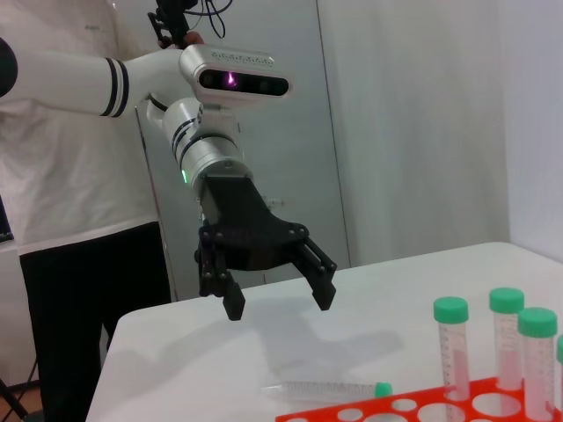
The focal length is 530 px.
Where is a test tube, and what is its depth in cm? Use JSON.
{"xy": [505, 299], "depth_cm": 36.1}
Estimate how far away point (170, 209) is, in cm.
201.2
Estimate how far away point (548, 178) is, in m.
0.758
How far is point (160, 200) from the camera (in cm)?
200.2
